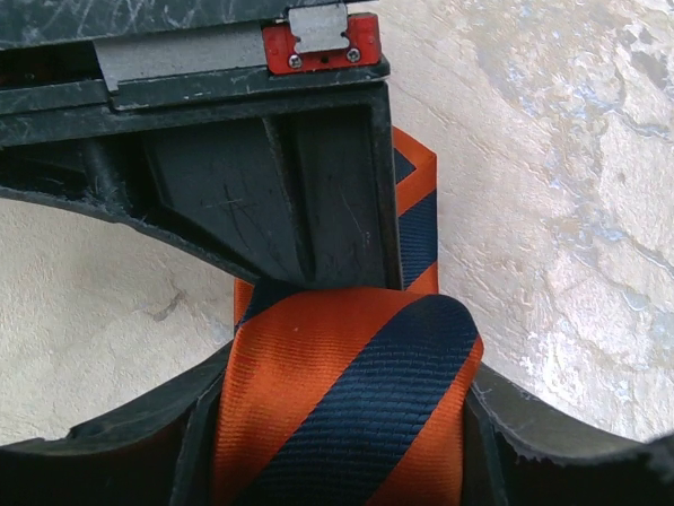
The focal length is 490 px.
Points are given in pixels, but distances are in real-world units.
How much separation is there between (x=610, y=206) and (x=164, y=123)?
0.158 metres

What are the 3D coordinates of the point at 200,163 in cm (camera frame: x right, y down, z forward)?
(-2.9, -1.9, 10.8)

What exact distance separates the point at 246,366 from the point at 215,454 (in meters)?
0.017

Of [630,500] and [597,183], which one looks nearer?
[630,500]

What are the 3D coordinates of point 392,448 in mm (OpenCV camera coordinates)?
(10, 37, 90)

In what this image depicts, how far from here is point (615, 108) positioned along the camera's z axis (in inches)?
7.67

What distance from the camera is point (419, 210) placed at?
155 mm

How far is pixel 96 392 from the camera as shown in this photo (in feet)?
0.498

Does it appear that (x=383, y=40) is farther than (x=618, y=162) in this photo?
Yes

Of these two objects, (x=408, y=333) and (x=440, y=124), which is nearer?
(x=408, y=333)

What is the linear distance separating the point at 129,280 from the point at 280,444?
0.098 m

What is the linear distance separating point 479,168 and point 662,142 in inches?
3.10

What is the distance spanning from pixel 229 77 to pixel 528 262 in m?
0.123

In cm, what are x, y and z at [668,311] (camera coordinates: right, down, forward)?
(11.4, 2.0, 15.8)

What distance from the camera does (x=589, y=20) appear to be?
21.7 cm

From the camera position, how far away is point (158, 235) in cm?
11.3

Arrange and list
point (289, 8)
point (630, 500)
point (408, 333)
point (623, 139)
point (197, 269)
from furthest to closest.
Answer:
point (623, 139)
point (197, 269)
point (408, 333)
point (289, 8)
point (630, 500)

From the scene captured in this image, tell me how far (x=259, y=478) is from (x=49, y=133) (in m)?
0.076

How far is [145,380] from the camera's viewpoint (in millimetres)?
153

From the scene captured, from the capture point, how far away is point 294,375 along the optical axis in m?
0.098

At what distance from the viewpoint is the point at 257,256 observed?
12.3cm

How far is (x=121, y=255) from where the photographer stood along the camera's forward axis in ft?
0.560

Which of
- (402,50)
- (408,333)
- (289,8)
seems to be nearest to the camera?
(289,8)
